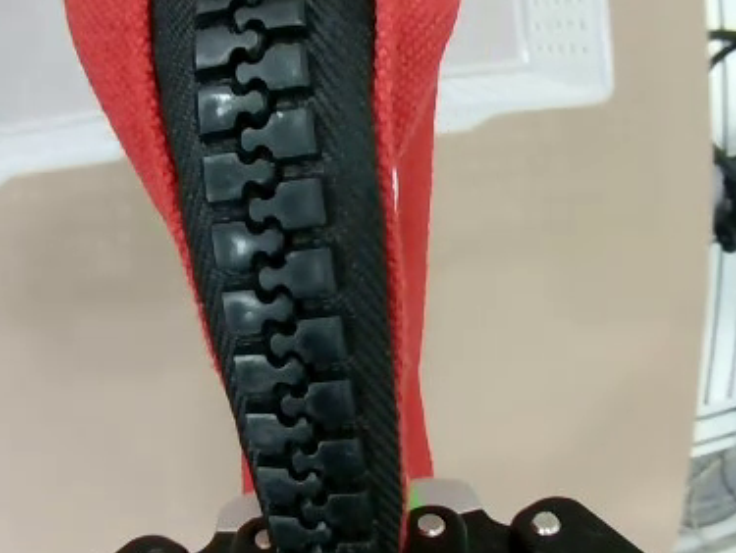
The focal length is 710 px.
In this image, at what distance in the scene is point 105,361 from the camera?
387 millimetres

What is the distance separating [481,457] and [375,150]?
0.400 m

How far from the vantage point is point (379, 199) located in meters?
0.076

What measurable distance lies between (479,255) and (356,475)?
331mm

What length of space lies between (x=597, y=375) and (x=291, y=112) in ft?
1.354

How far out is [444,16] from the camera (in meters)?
0.100

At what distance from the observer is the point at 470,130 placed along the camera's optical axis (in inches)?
14.99

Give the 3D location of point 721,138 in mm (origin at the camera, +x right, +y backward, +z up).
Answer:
(304, -551, 114)

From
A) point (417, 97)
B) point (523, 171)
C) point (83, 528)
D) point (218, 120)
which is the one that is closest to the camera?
point (218, 120)

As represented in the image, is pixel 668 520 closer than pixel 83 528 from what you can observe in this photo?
No

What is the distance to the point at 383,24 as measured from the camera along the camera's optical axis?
0.270ft

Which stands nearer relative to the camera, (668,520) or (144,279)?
(144,279)

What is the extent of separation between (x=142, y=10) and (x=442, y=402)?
0.369 m

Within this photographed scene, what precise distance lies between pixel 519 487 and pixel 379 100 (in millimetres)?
424

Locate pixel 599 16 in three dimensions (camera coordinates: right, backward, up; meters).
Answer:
(0.106, -0.296, 0.115)

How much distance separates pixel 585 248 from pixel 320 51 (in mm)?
367

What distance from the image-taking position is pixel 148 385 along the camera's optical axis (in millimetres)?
395

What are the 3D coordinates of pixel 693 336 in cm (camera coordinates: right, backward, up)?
(22.0, -44.7, -4.1)

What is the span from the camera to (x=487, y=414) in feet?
1.435

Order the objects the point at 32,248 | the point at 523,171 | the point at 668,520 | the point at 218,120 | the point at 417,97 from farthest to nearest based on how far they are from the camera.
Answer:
the point at 668,520, the point at 523,171, the point at 32,248, the point at 417,97, the point at 218,120

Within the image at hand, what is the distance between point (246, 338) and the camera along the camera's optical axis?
0.076m

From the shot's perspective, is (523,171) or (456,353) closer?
(523,171)

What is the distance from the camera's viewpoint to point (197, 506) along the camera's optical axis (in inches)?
16.75
